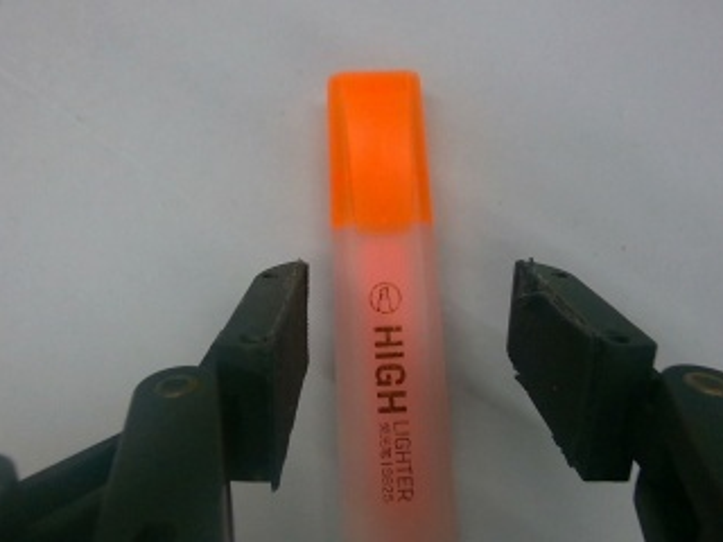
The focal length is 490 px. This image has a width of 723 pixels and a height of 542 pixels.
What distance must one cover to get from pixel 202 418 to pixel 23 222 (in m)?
0.120

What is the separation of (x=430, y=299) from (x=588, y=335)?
0.043m

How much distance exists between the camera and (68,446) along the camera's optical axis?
13.7 centimetres

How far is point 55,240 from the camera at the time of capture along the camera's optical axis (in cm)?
14.5

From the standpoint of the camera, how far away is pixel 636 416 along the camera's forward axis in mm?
72

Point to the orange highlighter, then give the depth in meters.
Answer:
(385, 306), 0.110 meters

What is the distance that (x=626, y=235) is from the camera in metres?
0.154

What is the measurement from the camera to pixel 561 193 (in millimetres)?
156

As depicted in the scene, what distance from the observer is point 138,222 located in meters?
0.147

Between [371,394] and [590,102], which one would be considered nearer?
[371,394]

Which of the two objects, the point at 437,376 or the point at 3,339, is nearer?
the point at 437,376

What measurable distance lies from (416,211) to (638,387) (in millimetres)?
76

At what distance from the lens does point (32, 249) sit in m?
0.144

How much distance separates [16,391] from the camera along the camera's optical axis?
13.8cm

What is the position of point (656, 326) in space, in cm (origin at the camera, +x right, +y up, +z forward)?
(9.1, -1.7, 15.0)

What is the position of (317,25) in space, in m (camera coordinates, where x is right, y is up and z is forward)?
(-0.014, 0.079, 0.158)

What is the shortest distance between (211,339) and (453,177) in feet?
0.292
